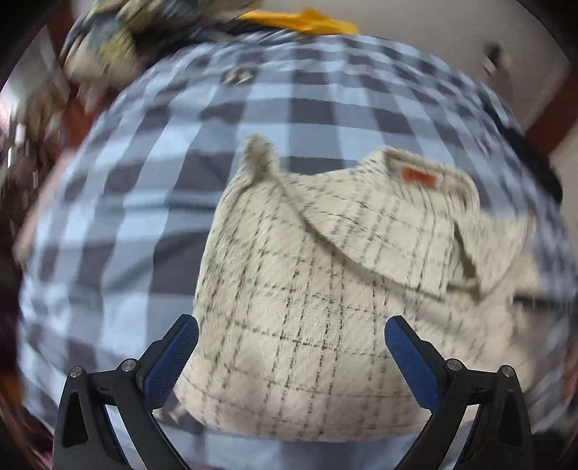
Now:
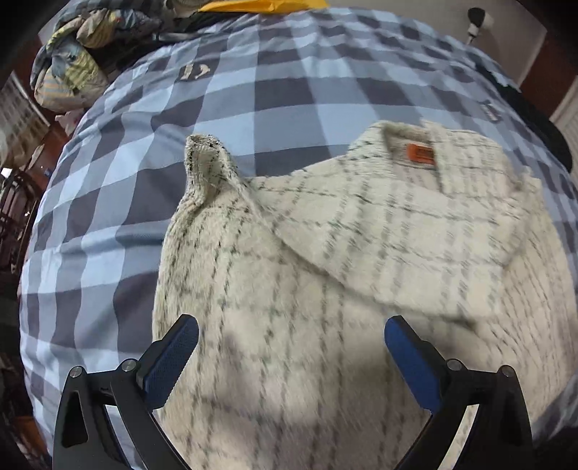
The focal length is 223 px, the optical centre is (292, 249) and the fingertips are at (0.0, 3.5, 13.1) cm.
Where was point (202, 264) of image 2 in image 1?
[248, 225]
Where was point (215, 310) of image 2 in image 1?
[256, 256]
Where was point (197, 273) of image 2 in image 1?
[244, 230]
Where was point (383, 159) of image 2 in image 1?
[383, 174]
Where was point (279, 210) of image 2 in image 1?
[306, 200]
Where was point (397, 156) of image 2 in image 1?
[394, 174]
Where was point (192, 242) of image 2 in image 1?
[240, 209]
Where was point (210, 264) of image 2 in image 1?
[254, 226]
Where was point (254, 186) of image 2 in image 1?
[290, 179]
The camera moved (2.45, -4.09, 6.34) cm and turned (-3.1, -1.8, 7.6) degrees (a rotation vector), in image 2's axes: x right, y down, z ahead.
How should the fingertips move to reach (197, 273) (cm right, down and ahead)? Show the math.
Match in image 1: (244, 230)
Lens distortion: too large to triangulate
Depth by eye ≈ 14.6 cm
Right of the camera ≈ -6.7 cm
Down from the camera ≈ 1.6 cm
Offset = (right, down, depth) - fingertips = (-6.7, 1.6, 14.6) - (0.0, 3.5, 13.1) = (-6.7, -1.9, 1.5) cm
Would the fingertips close on that exact spot? no
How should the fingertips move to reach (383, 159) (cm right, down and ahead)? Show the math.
Match in image 1: (383, 174)
Lens distortion: too large to triangulate
Depth by eye ≈ 17.9 cm
Right of the camera ≈ 8.2 cm
Down from the camera ≈ -8.2 cm
Offset = (right, down, depth) - fingertips = (8.2, -8.2, 17.9) - (0.0, 3.5, 13.1) = (8.2, -11.7, 4.8) cm
Would the fingertips close on that exact spot? no
